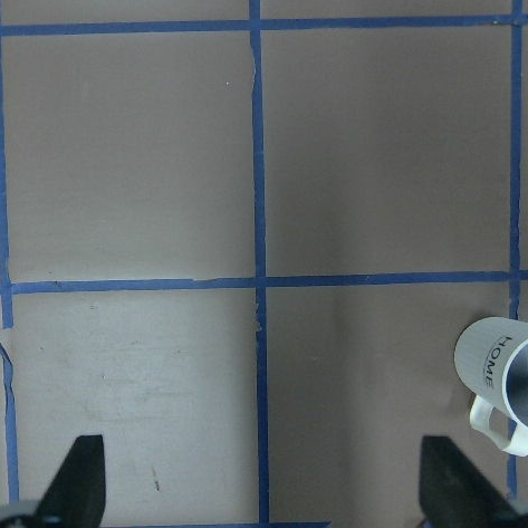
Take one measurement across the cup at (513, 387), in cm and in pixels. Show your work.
Real size: about 10.8 cm
Endpoints: (513, 320), (513, 453)
Apparent size = 453 - 320 = 133 px
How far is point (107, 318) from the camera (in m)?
0.487
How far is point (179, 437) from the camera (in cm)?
49.3
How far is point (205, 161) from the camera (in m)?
0.481
